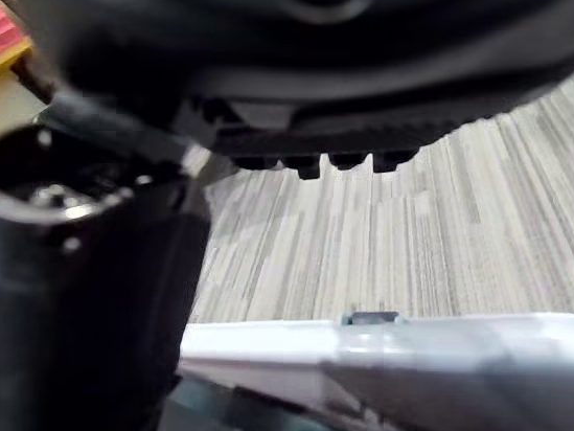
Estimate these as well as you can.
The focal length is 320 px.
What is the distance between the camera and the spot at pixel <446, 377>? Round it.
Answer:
Approximately 12 centimeters.
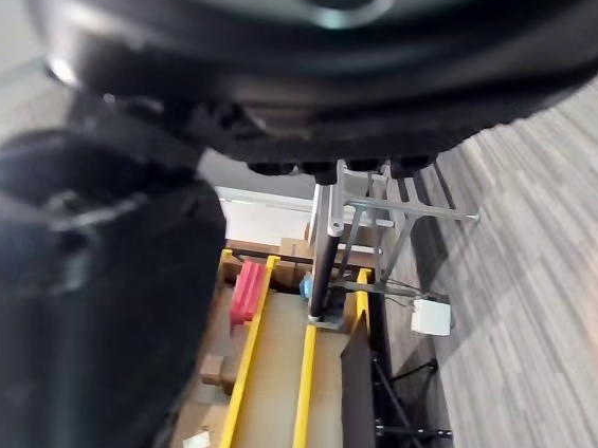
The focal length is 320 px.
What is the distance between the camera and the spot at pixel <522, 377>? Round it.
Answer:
Approximately 110 centimeters.
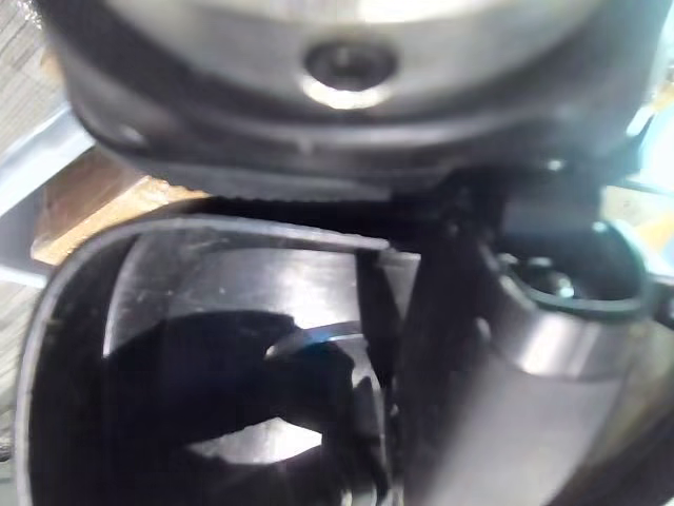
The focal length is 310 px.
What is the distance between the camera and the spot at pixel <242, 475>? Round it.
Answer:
Approximately 10 centimeters.
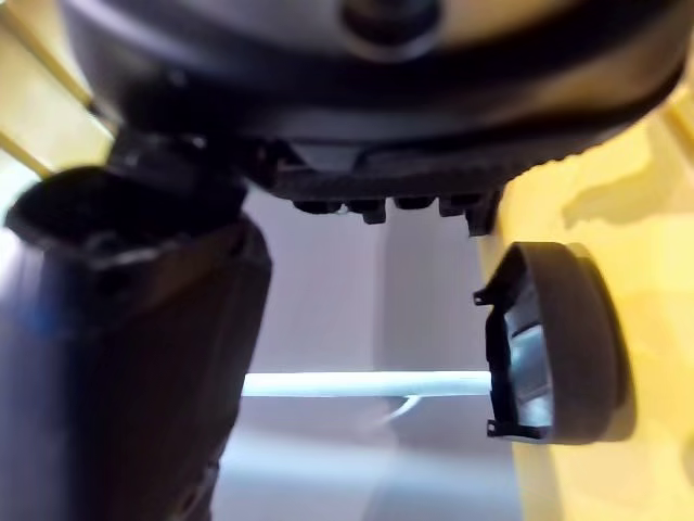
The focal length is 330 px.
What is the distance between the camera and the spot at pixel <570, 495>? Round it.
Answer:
Approximately 27 centimeters.
